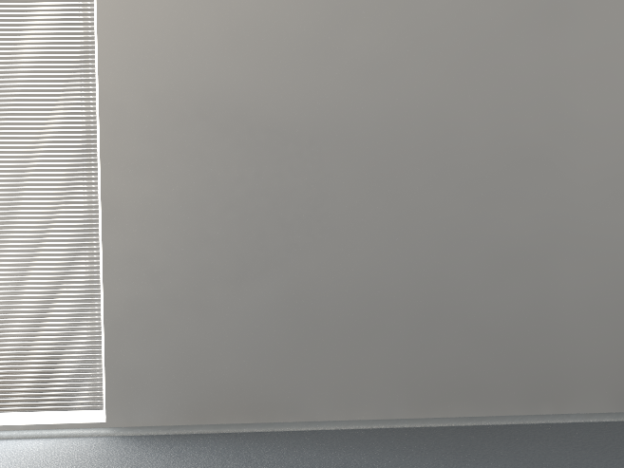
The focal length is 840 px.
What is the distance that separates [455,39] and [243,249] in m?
1.26

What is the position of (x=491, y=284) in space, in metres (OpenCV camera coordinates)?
(0.77, 0.21, 3.59)

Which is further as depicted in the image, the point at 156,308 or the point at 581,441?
the point at 156,308

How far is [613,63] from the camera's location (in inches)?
141

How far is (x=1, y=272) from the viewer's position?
359cm

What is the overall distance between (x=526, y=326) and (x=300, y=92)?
1385 mm

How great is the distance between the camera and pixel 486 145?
11.7 feet

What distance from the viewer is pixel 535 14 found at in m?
3.57

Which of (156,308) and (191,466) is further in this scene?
(156,308)

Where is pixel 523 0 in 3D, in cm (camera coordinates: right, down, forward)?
(90, -99, 357)

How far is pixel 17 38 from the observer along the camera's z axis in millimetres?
3562

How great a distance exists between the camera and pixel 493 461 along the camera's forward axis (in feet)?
10.0

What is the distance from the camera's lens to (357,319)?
11.7 feet

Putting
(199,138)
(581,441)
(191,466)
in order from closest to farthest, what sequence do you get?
(191,466) < (581,441) < (199,138)

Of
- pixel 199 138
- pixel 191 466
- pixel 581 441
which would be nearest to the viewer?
pixel 191 466

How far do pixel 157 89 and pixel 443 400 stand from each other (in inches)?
70.3

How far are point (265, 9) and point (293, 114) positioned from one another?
1.49ft

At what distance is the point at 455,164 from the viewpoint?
3.58 m

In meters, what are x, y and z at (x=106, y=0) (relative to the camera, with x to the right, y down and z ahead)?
(-0.86, -0.98, 3.50)

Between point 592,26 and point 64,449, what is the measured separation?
110 inches

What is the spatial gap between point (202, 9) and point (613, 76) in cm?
177

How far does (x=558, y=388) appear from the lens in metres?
3.61
